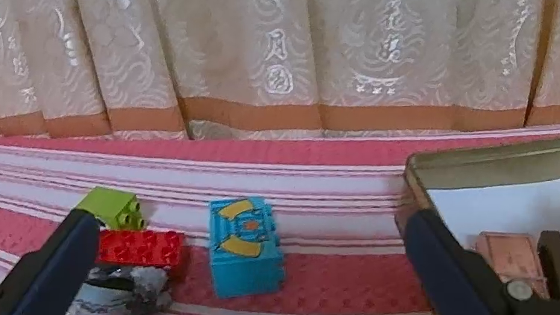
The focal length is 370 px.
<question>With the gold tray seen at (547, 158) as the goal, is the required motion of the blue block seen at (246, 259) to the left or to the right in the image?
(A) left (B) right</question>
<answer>B</answer>
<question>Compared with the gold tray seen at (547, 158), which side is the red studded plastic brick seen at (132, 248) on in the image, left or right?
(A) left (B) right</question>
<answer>A</answer>
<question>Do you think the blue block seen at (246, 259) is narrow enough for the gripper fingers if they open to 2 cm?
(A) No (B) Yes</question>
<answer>A</answer>
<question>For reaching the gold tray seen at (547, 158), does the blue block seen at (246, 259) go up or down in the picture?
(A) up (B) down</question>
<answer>A</answer>
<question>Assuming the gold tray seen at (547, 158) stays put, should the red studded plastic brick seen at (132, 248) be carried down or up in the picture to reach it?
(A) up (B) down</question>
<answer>A</answer>
